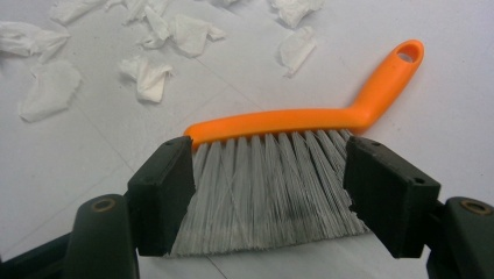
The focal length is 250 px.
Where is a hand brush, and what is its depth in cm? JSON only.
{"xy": [269, 201], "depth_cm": 12.7}
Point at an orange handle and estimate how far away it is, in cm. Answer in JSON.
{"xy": [354, 117], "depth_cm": 16.4}
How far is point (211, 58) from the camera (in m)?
0.207
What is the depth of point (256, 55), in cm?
21.0
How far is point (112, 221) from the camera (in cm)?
6.0
